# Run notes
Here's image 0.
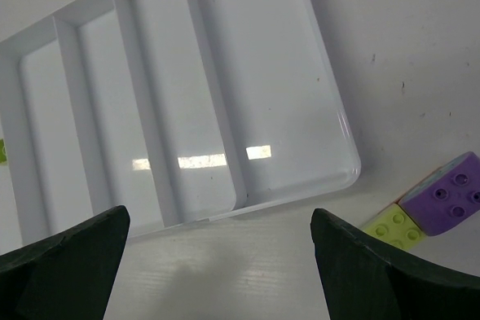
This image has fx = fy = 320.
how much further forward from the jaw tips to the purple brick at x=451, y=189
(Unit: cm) about 5.3 cm
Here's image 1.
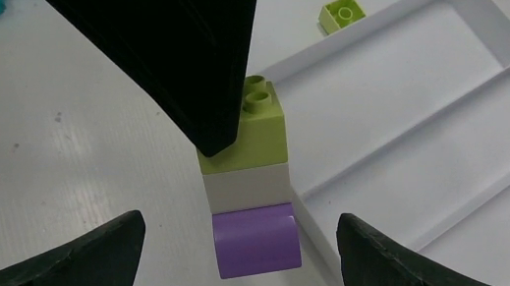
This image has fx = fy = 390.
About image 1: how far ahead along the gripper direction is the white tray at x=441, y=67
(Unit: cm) about 23.3 cm
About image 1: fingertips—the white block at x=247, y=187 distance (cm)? about 1.5 cm
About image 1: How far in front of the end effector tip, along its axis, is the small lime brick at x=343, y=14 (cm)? about 26.3 cm
